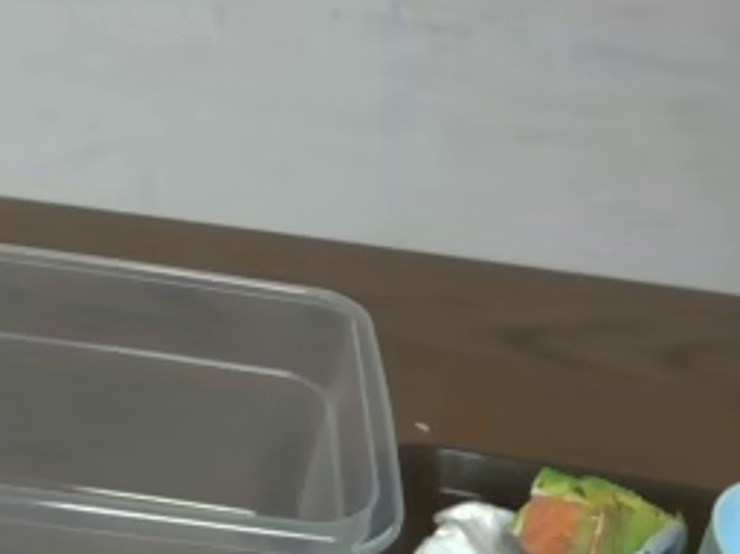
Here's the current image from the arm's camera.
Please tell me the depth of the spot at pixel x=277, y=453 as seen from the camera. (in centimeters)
34.5 centimeters.
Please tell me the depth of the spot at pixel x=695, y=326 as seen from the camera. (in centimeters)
61.4 centimeters.
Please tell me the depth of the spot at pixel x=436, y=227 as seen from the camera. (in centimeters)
62.8 centimeters.
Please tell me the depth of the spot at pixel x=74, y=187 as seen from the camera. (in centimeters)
59.6 centimeters.
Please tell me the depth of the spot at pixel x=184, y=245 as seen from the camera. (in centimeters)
57.9 centimeters.
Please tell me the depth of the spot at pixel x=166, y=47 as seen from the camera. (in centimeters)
56.5 centimeters.
